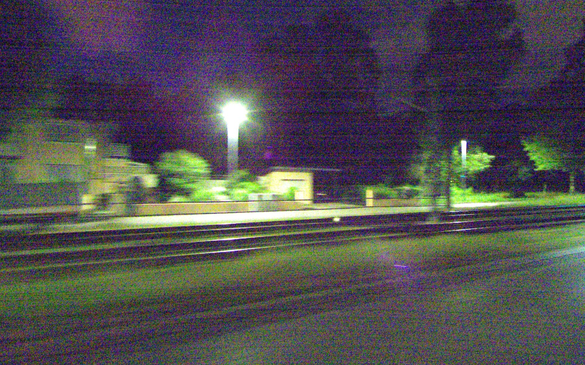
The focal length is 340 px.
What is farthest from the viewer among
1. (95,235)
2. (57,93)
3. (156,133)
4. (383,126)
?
(156,133)

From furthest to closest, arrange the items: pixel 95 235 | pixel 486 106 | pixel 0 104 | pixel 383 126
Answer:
pixel 383 126
pixel 486 106
pixel 0 104
pixel 95 235

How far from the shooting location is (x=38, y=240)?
8.60 meters

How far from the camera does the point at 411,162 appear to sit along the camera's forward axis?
36025 mm

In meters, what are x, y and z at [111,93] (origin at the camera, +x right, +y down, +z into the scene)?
(-14.34, -6.82, 27.59)

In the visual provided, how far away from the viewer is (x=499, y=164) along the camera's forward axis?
4218 centimetres

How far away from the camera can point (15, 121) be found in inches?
446

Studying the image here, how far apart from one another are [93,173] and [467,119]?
25.3 meters

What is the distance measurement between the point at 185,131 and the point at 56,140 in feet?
71.7

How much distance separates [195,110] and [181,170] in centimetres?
2980

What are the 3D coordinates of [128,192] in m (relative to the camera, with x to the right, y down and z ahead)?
(-8.88, 0.50, 18.86)

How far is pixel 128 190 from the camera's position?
18.8 m

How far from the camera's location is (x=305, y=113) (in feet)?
119

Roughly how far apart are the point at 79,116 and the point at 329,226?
21.3 m

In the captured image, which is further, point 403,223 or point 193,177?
point 193,177

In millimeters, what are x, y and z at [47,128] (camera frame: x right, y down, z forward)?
(-16509, -3513, 23653)

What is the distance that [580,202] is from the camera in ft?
78.9

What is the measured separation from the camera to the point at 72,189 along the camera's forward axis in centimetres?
1219

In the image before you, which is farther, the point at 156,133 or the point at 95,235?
the point at 156,133

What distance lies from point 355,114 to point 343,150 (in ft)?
13.7

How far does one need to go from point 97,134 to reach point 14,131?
44.3 feet

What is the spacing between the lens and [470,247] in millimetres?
6908

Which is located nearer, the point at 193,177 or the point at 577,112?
the point at 193,177
